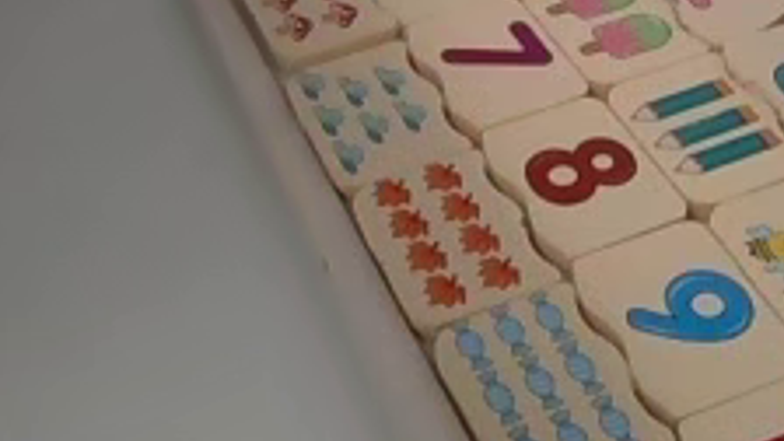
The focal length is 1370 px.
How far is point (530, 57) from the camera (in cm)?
28.6
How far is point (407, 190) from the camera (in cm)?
26.1
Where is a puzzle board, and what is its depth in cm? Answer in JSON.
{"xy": [596, 201], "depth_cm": 25.3}
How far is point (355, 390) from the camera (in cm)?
23.2
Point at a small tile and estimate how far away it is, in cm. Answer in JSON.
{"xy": [540, 390], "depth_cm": 22.3}
